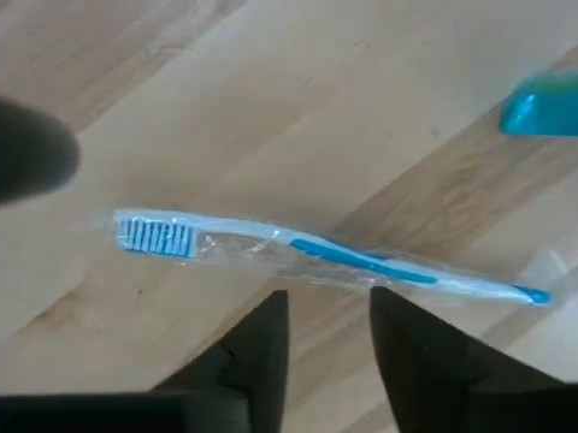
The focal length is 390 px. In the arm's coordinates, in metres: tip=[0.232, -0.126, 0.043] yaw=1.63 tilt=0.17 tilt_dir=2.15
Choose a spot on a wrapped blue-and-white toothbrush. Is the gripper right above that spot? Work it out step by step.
Wrapped blue-and-white toothbrush: at (320, 255)
Where the gripper would land: (307, 236)
Error right in the image ≈ 0.006 m
Error up in the image ≈ -0.008 m
Image right, in the arm's axes = (cos(yaw), sin(yaw)) = (cos(1.63), sin(1.63)) = (-0.059, 0.998)
Image up, in the arm's axes = (-sin(yaw), cos(yaw)) = (-0.998, -0.059)
Move = error right × image right + error up × image up = 0.006 × (-0.059, 0.998) + (-0.008) × (-0.998, -0.059) = (0.008, 0.006) m
New position = tip + move = (0.232, -0.126) + (0.008, 0.006) = (0.240, -0.120) m
Length of the move = √(0.008² + 0.006²) = 0.010 m
Lined up (within 0.02 m)? 0.010 < 0.02, so yes
